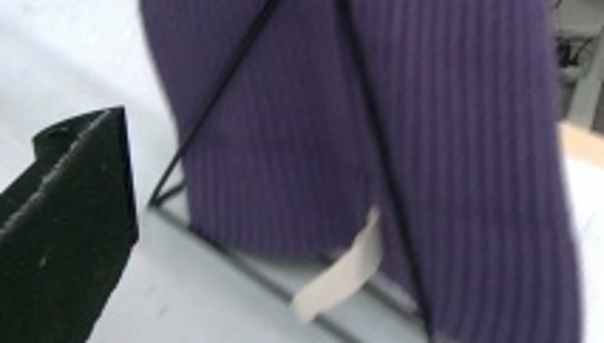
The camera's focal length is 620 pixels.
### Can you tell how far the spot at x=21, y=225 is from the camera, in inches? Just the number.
2.7

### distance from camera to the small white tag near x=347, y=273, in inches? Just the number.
10.1

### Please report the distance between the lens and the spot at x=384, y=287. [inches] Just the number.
12.7

